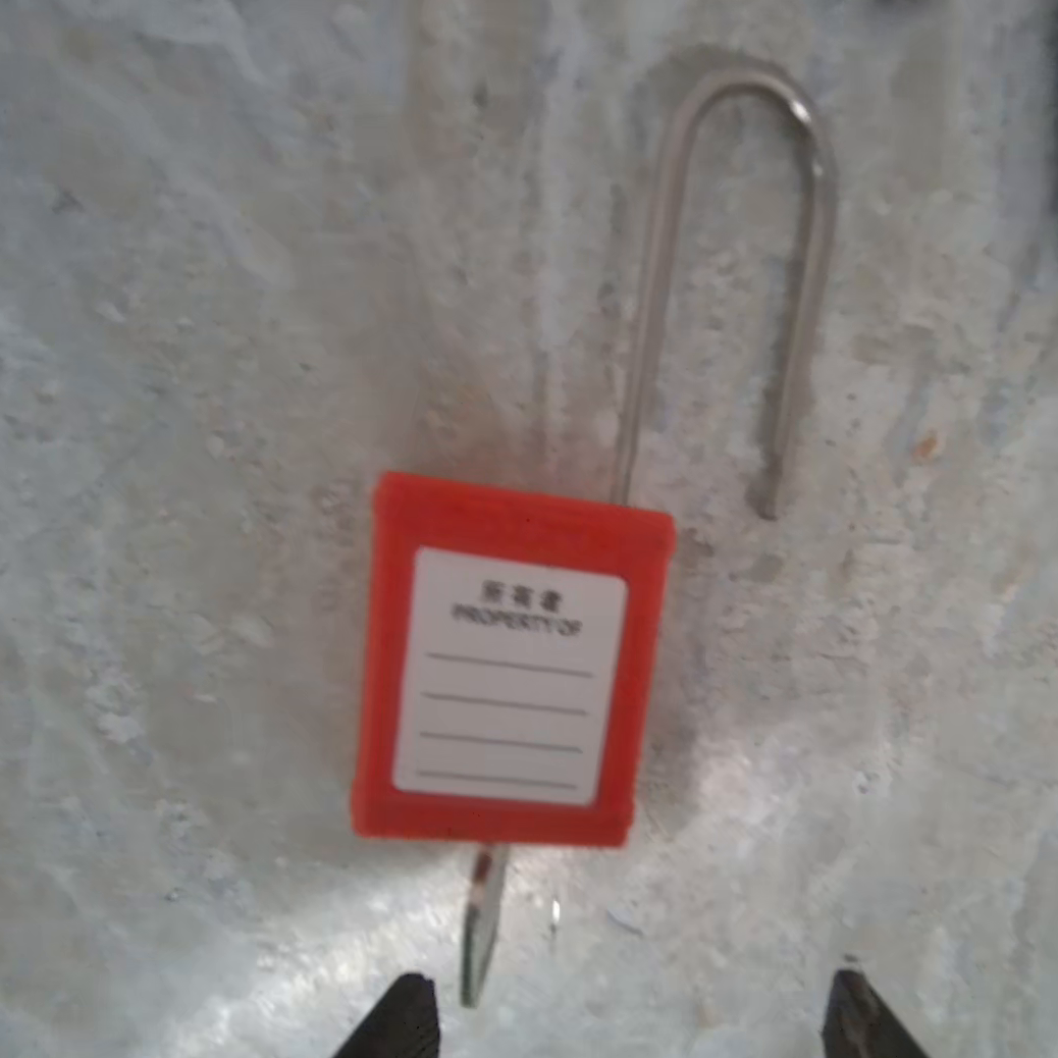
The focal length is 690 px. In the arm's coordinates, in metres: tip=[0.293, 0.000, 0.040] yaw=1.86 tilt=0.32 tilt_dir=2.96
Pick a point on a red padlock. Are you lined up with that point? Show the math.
Red padlock: at (516, 585)
Spot straight below the gripper: (581, 893)
Gap right in the image ≈ -0.010 m
Gap up in the image ≈ 0.054 m
Image right, in the arm's axes = (cos(yaw), sin(yaw)) = (cos(1.86), sin(1.86)) = (-0.285, 0.958)
Image up, in the arm's axes = (-sin(yaw), cos(yaw)) = (-0.958, -0.285)
Move = gap right · image right + gap up · image up = -0.010 · (-0.285, 0.958) + 0.054 · (-0.958, -0.285) = (-0.049, -0.025) m
Goal = tip + move = (0.293, 0.000) + (-0.049, -0.025) = (0.244, -0.025) m
Length of the move = √((-0.049)² + (-0.025)²) = 0.055 m
Lined up (within 0.02 m)? 0.055 ≥ 0.02, so no
